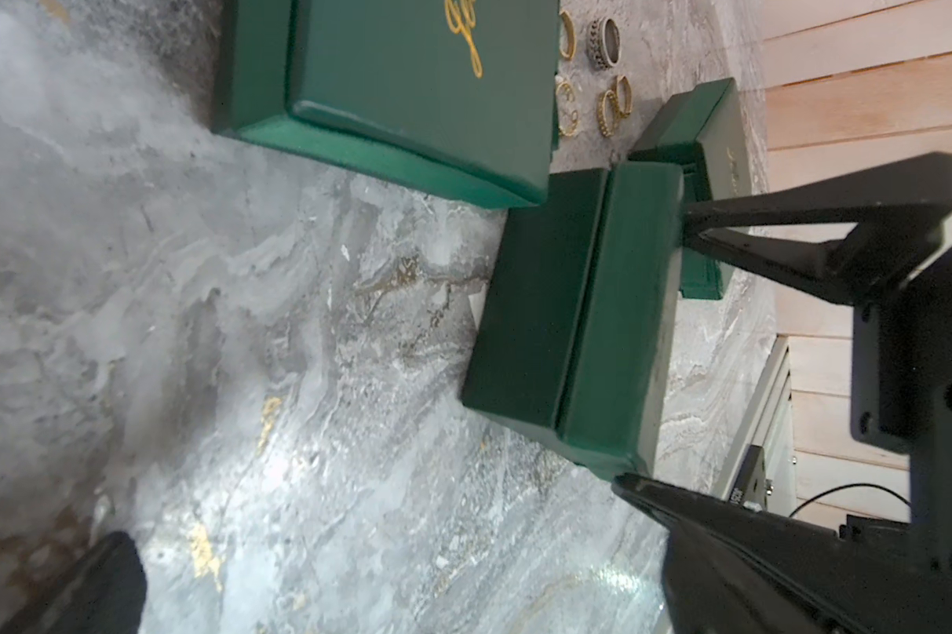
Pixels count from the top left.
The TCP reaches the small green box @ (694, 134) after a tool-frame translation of 5.4 in to the right, 0.9 in up and 7.1 in forward.
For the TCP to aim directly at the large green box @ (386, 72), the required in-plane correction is 0.1 in to the left and 2.8 in up.
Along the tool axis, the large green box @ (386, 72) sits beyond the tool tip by 1.4 in.
